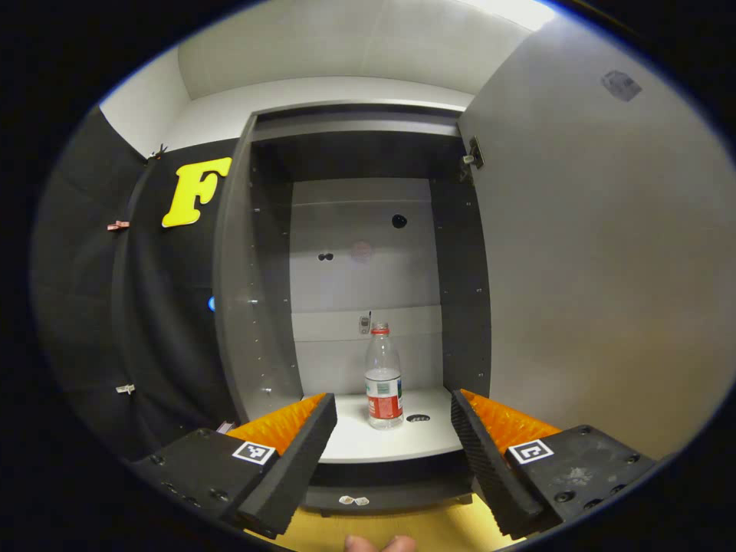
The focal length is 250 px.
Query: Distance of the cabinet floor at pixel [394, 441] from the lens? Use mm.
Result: About 334 millimetres from the camera.
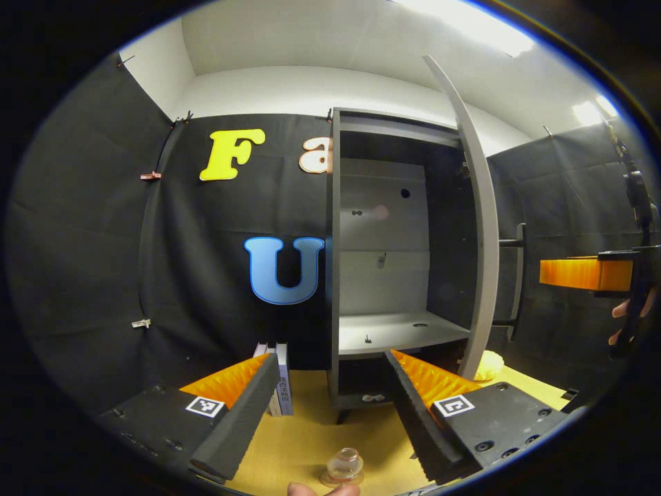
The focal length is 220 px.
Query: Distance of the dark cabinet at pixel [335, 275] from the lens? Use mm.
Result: About 434 millimetres from the camera.
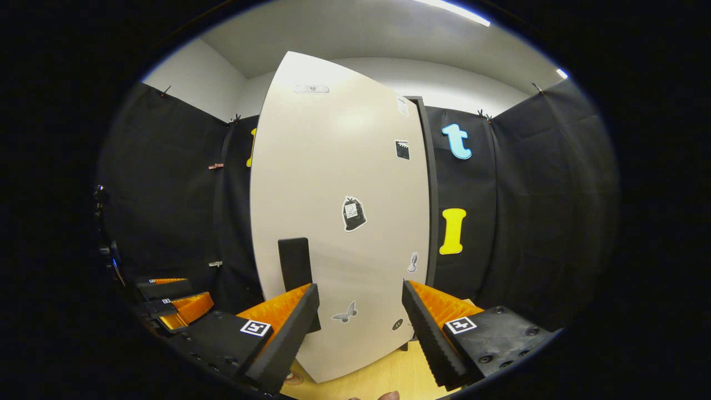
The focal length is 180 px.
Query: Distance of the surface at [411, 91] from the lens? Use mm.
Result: About 379 millimetres from the camera.
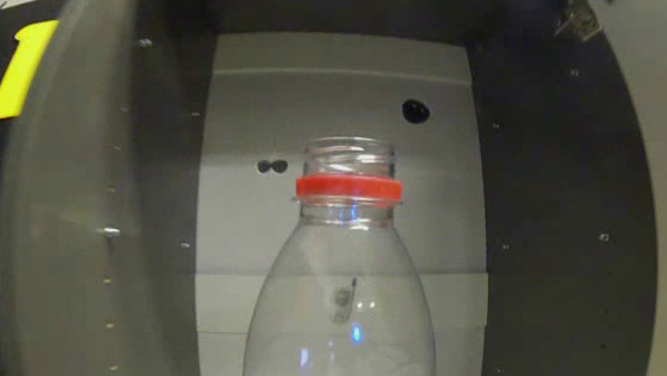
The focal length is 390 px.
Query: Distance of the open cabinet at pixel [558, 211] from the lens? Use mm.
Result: About 310 millimetres from the camera.
